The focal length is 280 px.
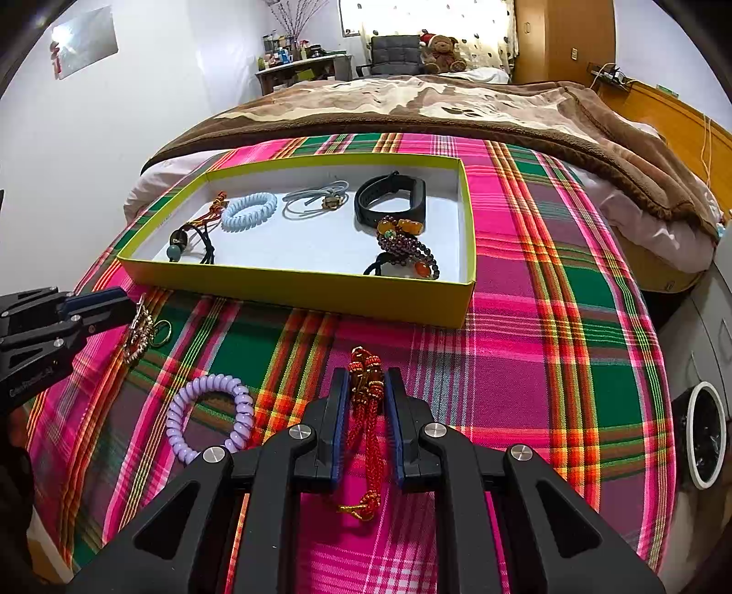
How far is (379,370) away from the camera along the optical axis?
12.4 cm

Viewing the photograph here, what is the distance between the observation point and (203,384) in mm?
125

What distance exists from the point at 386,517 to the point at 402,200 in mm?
216

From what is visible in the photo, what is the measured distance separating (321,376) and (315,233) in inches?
4.44

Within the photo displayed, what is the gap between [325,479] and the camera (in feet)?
0.214

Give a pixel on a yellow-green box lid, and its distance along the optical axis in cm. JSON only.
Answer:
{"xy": [293, 290], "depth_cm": 14.4}

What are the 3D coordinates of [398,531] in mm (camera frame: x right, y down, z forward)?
(13, 88, 84)

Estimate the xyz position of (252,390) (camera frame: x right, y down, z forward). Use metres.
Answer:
(-0.056, 0.042, 0.130)

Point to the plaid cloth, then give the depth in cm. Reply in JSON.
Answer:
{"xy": [549, 320], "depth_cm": 13.5}

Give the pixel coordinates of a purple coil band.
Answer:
[211,416]

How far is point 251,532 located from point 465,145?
0.389 metres

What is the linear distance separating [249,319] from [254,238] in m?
0.080

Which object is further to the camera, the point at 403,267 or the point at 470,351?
the point at 403,267

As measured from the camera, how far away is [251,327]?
6.09 inches

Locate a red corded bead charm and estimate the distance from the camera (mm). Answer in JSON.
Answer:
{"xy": [366, 379], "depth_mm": 120}

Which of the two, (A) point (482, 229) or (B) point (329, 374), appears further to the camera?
(A) point (482, 229)

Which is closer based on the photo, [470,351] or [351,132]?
[470,351]

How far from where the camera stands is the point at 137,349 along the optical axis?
14.8cm

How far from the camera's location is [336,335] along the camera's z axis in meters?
0.145

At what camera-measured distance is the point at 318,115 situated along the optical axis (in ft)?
1.584

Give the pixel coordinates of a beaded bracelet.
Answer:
(407, 247)

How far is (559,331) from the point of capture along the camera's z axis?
0.130 metres

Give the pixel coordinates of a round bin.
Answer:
(705, 434)
